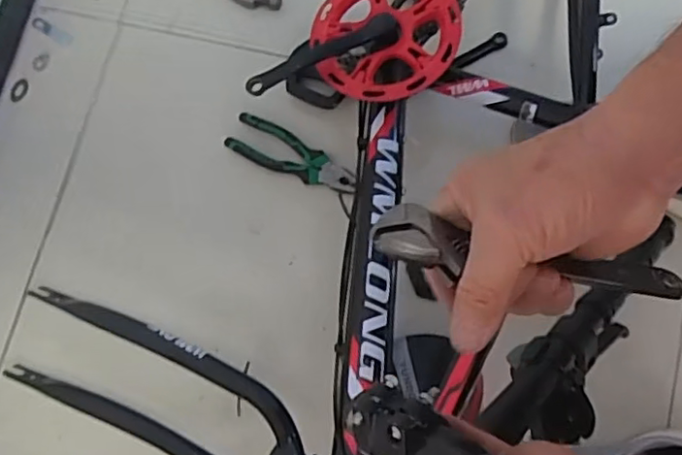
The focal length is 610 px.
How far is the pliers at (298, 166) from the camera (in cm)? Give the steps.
Edges: (233, 136), (350, 194)
Actual span across the view ≈ 16.4 cm
Span in the image = sqrt((350 - 233)^2 + (194 - 136)^2) = 131 px
Depth = focal length * actual span / span in the image = 610 * 16.4 / 131 = 76.4 cm
